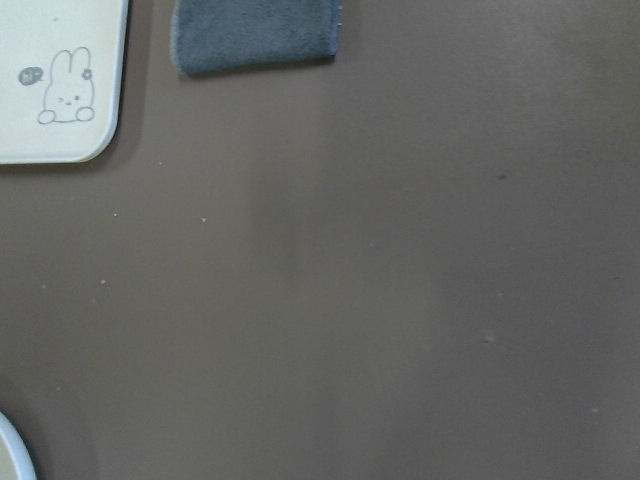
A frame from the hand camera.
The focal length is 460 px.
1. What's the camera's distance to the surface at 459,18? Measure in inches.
11.2 inches
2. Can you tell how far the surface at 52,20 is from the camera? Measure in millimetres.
383 millimetres
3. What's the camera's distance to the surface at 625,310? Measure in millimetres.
246 millimetres
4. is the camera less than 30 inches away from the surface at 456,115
Yes
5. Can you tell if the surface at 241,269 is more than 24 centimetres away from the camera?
Yes
